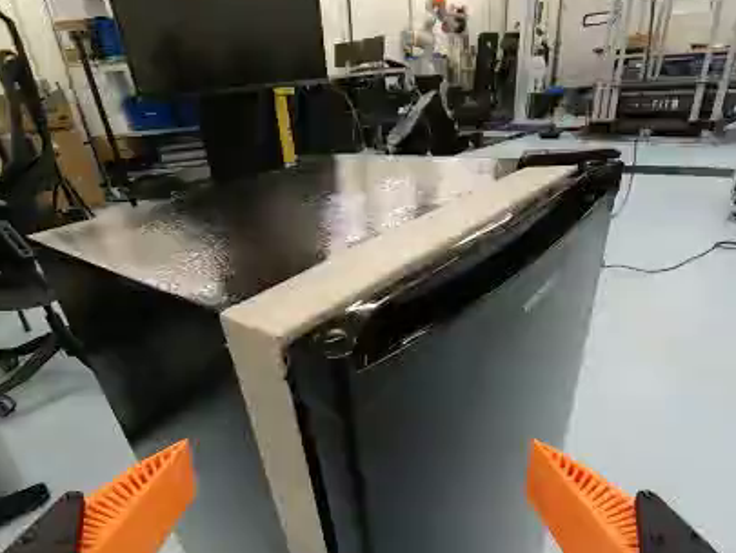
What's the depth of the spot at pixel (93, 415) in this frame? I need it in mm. It's roughly 1339 millimetres from the lens.
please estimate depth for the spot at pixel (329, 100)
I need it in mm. It's roughly 4642 millimetres from the lens.
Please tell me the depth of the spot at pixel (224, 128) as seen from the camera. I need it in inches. The camera is 154.2 inches from the spot at pixel (224, 128).
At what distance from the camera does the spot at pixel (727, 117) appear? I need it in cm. Approximately 518.9 centimetres.
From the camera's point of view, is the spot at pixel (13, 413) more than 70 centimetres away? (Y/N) Y
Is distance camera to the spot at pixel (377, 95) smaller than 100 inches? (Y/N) N
